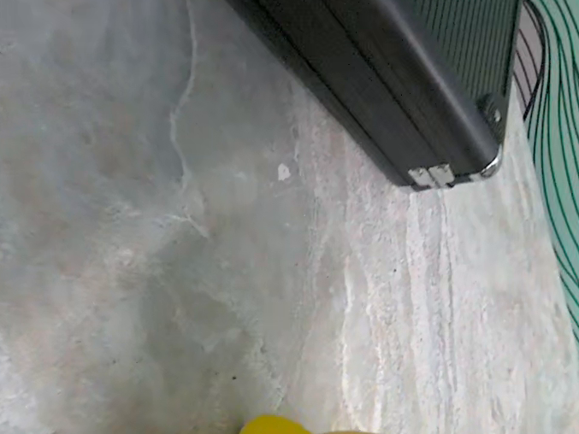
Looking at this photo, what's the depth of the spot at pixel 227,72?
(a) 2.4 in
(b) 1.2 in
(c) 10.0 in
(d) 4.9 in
(c) 10.0 in
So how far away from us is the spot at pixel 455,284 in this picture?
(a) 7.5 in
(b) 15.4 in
(b) 15.4 in
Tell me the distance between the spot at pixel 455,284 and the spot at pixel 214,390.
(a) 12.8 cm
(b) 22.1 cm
(b) 22.1 cm
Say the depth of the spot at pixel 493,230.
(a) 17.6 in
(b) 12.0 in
(a) 17.6 in
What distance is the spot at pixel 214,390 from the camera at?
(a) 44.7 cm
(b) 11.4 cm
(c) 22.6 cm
(c) 22.6 cm
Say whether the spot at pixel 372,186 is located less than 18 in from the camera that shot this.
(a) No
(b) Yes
(b) Yes
